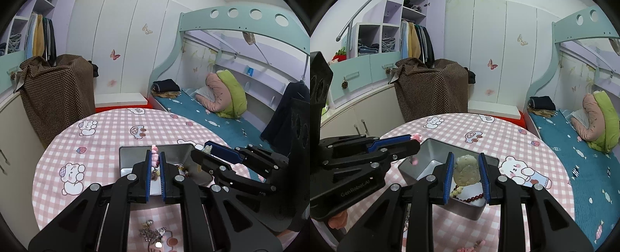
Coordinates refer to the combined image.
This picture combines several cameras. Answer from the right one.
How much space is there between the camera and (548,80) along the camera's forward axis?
114.5cm

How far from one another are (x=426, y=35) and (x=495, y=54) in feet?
2.783

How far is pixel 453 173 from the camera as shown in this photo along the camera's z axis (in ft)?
0.375

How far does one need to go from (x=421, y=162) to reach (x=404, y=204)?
172mm

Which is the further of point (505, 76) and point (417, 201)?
point (505, 76)

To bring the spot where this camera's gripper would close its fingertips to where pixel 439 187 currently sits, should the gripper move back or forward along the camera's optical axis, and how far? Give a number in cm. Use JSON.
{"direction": "back", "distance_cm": 5.7}

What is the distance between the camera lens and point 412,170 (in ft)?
0.649

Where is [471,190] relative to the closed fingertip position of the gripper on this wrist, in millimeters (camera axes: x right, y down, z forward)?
(11, 82, 70)

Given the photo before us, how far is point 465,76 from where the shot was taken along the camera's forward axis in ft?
3.432

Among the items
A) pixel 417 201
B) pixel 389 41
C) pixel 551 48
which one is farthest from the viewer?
pixel 551 48

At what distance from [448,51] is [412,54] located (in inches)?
21.10

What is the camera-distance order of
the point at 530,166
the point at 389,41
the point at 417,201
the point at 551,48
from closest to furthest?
the point at 417,201 < the point at 530,166 < the point at 389,41 < the point at 551,48

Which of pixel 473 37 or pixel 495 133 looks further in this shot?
pixel 473 37

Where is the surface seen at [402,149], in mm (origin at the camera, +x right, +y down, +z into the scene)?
(-64, 24, 109)

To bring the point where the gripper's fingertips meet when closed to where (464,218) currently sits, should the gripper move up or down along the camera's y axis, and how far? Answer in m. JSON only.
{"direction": "down", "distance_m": 0.115}

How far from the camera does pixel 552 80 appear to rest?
1.140 m

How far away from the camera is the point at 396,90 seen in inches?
34.29

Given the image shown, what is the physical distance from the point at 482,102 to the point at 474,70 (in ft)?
1.403

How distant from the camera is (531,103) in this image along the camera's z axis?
1198mm

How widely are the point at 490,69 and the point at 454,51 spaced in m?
0.496

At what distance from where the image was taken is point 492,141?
33.7cm

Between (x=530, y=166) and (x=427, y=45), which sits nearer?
(x=530, y=166)

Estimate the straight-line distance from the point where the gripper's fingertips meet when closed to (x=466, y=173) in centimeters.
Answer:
2.0

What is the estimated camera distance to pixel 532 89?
1277 mm

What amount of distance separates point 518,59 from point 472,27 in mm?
673

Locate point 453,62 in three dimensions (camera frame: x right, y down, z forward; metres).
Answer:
(-0.112, -0.636, 1.074)

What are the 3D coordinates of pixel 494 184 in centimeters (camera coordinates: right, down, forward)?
(2.1, 4.2, 7.6)
